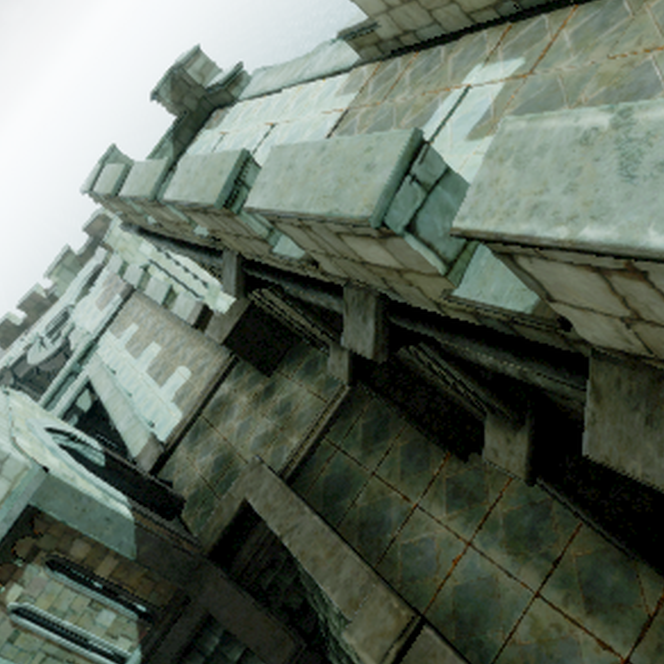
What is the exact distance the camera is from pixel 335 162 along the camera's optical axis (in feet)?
16.6

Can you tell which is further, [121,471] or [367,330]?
[121,471]

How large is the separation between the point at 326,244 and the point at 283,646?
952 centimetres

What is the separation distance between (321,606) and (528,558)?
4.56 meters

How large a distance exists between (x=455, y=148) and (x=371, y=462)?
7223mm

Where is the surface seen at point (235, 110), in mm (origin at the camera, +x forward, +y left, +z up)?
(14707, 2066, 4650)

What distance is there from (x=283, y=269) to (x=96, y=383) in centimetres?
1958

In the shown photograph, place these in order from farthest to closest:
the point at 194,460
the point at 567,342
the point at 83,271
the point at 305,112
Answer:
1. the point at 83,271
2. the point at 194,460
3. the point at 305,112
4. the point at 567,342

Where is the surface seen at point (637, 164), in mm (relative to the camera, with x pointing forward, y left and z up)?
(2837, -1123, 639)

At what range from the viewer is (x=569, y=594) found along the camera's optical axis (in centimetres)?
908

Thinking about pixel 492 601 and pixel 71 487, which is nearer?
pixel 492 601

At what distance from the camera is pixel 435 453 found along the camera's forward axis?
39.3 ft

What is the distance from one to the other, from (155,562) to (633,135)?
12.1 m

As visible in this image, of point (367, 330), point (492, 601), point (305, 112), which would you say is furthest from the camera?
point (305, 112)

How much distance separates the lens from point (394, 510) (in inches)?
468

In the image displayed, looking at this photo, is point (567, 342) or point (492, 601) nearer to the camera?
point (567, 342)

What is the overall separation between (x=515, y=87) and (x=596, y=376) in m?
3.69

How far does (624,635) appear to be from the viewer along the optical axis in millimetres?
8395

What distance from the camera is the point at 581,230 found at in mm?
2936

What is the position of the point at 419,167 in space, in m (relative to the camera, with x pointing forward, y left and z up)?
(4.42, -0.50, 1.01)

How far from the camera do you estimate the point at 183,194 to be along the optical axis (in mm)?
8105

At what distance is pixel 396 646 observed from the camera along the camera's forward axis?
9258 millimetres

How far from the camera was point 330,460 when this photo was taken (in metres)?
13.8
